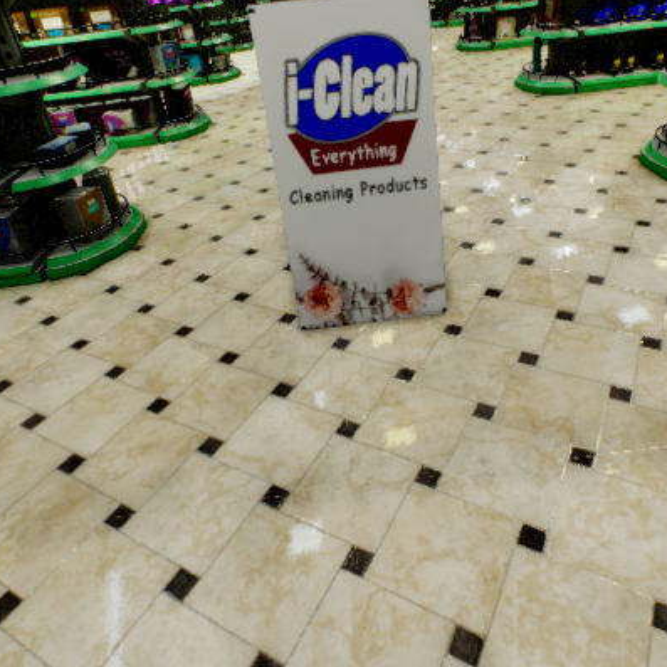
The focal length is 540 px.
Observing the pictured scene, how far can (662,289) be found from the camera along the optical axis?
3.01 meters

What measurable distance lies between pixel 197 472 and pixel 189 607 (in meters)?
0.57

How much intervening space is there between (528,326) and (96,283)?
2.97 metres

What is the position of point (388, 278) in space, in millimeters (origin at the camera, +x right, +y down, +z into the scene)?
(318, -326, 2998)

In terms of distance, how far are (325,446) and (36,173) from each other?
2.93 meters

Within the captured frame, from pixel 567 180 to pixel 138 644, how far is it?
4.29 metres

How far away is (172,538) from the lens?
7.15ft

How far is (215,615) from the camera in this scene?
6.31ft

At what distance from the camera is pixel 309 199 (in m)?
2.80

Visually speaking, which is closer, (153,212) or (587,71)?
(153,212)

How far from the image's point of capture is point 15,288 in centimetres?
403

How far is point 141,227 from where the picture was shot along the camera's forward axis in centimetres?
450

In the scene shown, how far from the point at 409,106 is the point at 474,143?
316 cm

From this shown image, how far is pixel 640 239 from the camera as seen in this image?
11.4 ft

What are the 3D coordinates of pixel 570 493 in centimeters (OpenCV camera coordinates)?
(91, 59, 208)

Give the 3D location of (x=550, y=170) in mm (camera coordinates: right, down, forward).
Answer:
(1949, -1474, 4600)

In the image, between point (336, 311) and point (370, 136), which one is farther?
point (336, 311)

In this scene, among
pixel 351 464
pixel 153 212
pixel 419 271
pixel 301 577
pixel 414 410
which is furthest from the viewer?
pixel 153 212

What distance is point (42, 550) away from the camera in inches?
87.5

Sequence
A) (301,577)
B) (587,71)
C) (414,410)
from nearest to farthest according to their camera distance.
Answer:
(301,577) < (414,410) < (587,71)

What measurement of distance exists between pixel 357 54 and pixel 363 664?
2.46 metres

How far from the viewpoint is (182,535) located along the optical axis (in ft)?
7.16

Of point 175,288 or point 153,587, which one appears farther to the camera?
point 175,288
